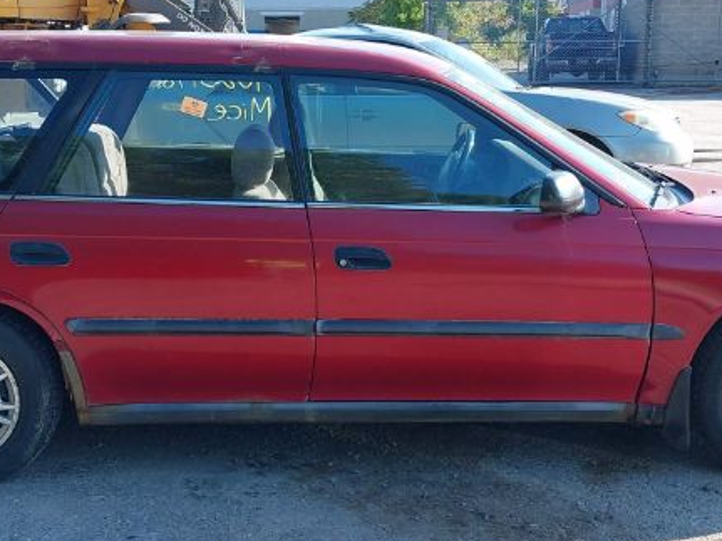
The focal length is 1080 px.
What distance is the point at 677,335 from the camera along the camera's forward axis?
3.94 meters

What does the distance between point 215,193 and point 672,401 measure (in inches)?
72.0

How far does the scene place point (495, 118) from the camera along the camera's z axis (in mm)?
3970

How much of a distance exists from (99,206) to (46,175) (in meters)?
0.24

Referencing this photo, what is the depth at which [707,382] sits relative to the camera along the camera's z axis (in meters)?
4.03

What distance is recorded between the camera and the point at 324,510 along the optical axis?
3.81m

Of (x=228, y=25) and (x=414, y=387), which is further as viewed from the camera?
(x=228, y=25)

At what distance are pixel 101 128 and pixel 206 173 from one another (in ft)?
1.39

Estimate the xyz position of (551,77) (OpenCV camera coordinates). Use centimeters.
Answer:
(474, -480, 2696)

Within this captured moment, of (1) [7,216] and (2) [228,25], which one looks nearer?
(1) [7,216]

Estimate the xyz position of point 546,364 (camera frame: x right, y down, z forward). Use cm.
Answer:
(67, 34, 394)

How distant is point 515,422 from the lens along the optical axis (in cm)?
445

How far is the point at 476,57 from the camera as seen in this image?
34.1 feet

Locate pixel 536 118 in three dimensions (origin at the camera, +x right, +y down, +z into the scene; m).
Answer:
(0.68, -0.59, 4.22)

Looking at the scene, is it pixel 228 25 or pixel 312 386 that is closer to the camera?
pixel 312 386

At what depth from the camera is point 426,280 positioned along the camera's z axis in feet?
12.6

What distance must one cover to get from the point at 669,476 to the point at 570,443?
451 millimetres

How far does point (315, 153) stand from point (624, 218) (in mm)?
1133

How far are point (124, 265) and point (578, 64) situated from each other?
2469 centimetres

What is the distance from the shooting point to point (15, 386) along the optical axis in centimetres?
391

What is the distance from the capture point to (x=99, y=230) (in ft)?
12.5
